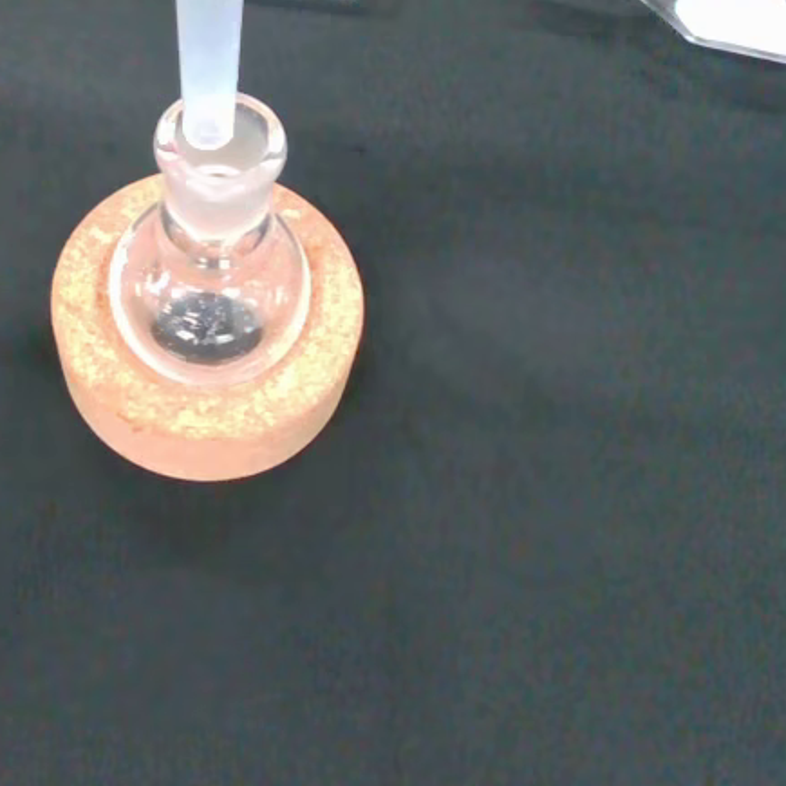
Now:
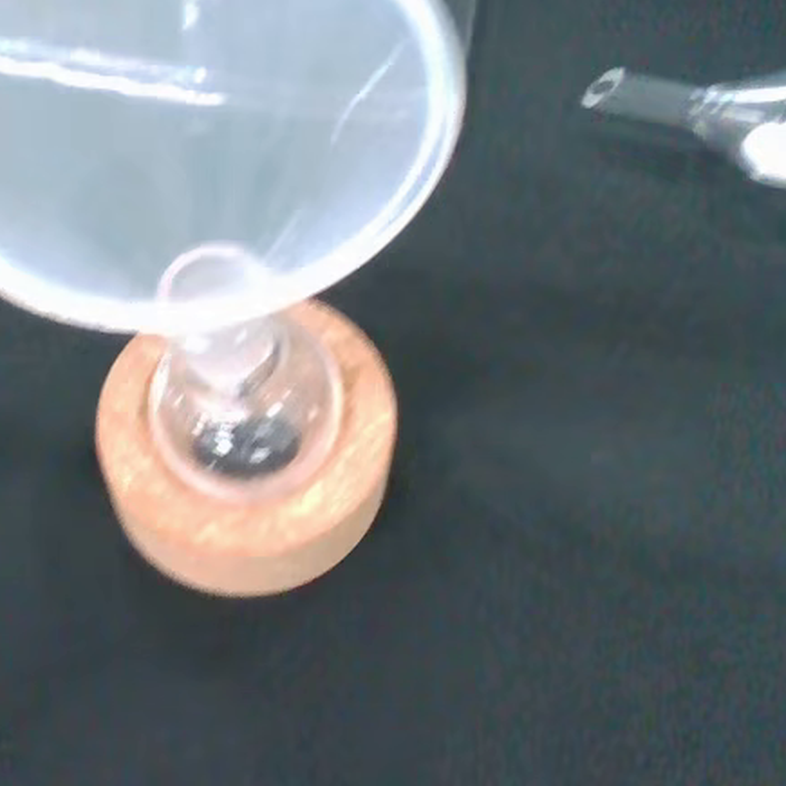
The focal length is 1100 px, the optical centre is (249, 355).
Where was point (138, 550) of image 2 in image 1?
[104, 440]
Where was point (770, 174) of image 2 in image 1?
[704, 36]
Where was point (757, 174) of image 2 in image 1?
[692, 36]
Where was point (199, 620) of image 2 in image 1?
[172, 508]
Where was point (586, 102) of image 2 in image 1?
out of view
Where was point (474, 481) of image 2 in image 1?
[434, 354]
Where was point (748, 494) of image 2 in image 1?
[694, 352]
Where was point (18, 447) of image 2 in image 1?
out of view
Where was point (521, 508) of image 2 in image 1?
[481, 378]
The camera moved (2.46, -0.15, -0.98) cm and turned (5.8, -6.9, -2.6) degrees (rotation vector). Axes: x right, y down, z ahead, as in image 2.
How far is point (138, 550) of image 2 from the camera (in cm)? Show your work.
Same point in image 1: (104, 440)
Lens distortion: small
Corrected for the turn = (104, 440) rotated by (-5.8, 6.9, 2.6) degrees = (230, 548)
Parallax in x = 230 - 138 = 92 px
Pixels from centre = 230 - 249 = -19 px
Depth = (focal length * move right - pixels from centre * move ahead) / parallax = (1100 * 2.46 - (-19) * (-0.98)) / 92 = (2706 - 18.62) / 92 = 2687.38 / 92 = 29.2 cm
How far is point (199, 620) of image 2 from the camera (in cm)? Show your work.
Same point in image 1: (172, 508)
Lens distortion: small
Corrected for the turn = (172, 508) rotated by (-5.8, 6.9, 2.6) degrees = (295, 623)
Parallax in x = 295 - 199 = 96 px
Pixels from centre = 295 - 249 = 46 px
Depth = (focal length * move right - pixels from centre * move ahead) / parallax = (1100 * 2.46 - 46 * (-0.98)) / 96 = (2706 - (-45.08)) / 96 = 2751.08 / 96 = 28.7 cm
